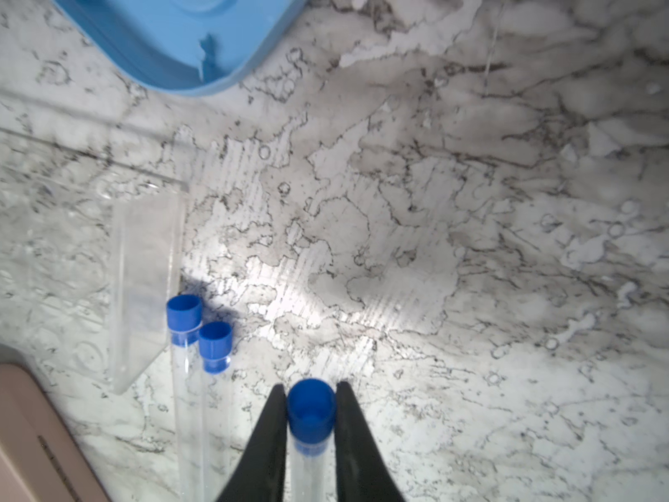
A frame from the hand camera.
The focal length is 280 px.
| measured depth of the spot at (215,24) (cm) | 9.5 |
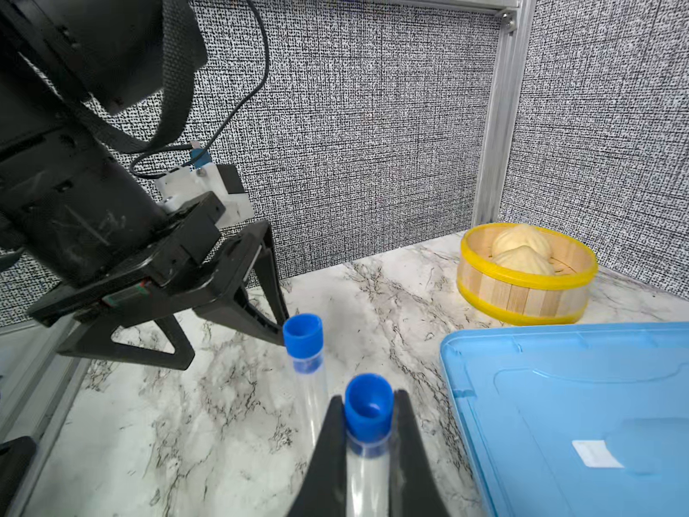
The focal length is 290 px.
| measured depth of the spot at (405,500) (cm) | 5.8 |
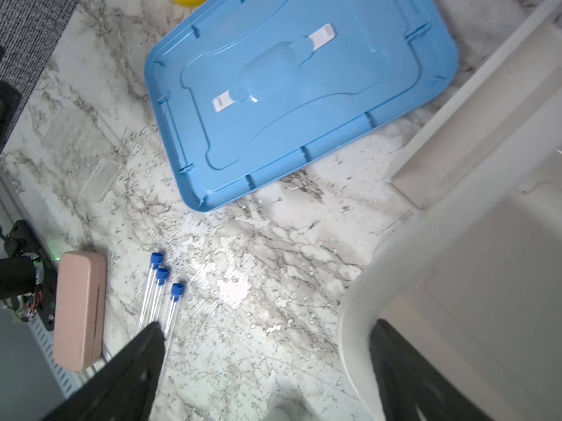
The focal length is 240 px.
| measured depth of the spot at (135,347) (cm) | 7.6 |
